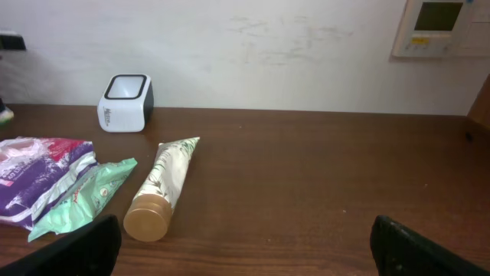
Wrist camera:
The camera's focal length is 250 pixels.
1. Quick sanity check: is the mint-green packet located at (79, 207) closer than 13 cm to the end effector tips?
no
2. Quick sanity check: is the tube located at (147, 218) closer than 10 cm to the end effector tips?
no
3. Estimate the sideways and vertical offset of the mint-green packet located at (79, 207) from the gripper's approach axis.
left: 18.7 cm, then down: 11.7 cm
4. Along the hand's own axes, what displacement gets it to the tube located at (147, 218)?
left: 10.5 cm, then down: 12.2 cm, then forward: 13.6 cm
